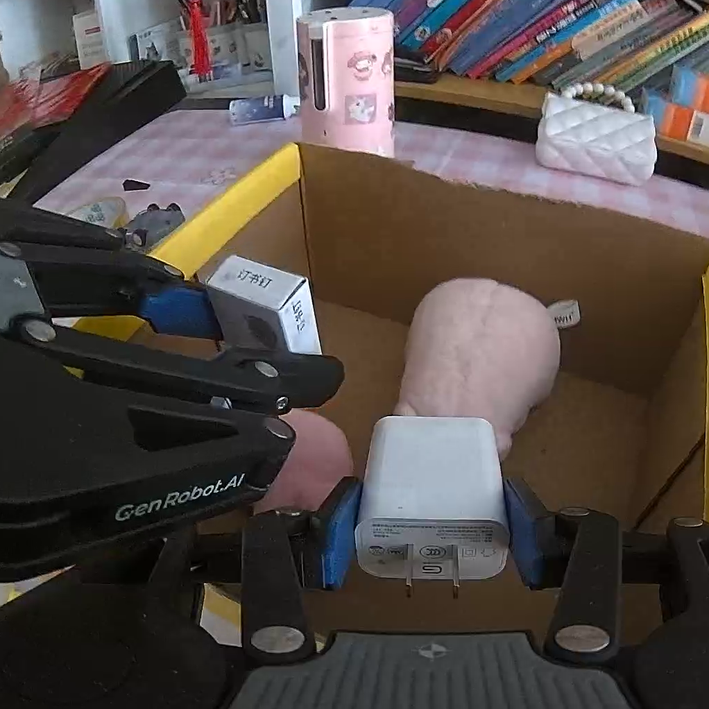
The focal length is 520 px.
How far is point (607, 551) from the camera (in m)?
0.077
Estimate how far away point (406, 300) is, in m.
0.321
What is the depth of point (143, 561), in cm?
7.3
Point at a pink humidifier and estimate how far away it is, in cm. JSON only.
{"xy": [345, 47], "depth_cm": 34.9}
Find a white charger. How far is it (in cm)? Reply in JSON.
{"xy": [433, 501], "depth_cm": 12.6}
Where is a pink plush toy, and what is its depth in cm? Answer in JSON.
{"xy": [483, 341], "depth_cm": 23.1}
